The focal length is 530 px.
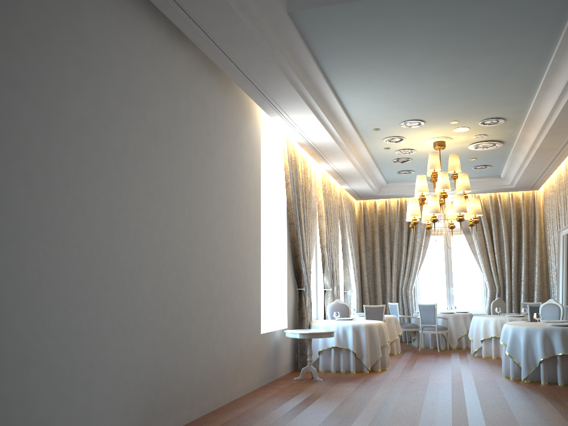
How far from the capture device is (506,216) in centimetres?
1462

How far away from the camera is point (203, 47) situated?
5.90m

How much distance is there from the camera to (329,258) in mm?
11984

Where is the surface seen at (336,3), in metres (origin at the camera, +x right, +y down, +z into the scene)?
(0.54, -2.17, 5.51)

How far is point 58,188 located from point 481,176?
12.0 m

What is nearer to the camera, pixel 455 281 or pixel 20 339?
pixel 20 339

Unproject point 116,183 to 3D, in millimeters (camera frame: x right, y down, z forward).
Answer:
(-1461, -257, 4685)

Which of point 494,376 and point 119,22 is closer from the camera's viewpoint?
point 119,22

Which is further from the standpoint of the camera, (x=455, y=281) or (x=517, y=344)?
(x=455, y=281)

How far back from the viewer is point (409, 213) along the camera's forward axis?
395 inches

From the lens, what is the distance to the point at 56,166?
13.0 feet

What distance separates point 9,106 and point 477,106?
7088 mm

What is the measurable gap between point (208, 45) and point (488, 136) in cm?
645

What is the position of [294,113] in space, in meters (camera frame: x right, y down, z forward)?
(0.17, -1.50, 8.09)

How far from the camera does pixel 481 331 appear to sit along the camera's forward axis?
11203mm

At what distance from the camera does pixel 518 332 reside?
8.30 m

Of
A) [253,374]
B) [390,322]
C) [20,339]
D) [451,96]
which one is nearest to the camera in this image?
[20,339]

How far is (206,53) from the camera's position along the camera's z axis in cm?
604

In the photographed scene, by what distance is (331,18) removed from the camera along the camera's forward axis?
19.0 feet

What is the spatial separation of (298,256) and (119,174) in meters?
5.36

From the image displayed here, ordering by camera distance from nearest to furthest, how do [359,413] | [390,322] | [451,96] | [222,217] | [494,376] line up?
[359,413]
[222,217]
[451,96]
[494,376]
[390,322]

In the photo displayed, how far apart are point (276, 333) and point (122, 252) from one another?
176 inches

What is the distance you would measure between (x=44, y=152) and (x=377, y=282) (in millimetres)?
12317
